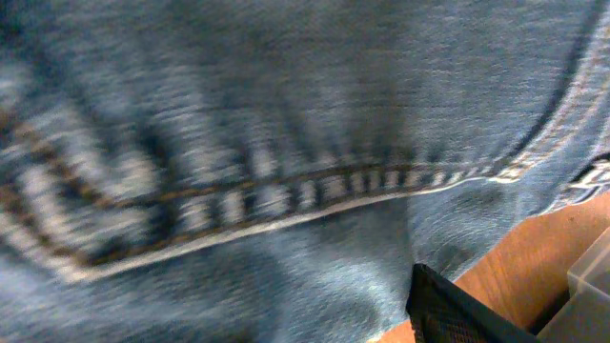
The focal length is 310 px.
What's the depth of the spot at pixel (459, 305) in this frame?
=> 67 mm
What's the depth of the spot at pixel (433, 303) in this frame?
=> 80 mm
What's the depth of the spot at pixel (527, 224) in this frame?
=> 194 mm
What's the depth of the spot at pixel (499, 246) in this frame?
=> 188 mm
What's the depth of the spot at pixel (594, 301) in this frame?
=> 248 mm
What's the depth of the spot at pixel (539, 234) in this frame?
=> 209 mm
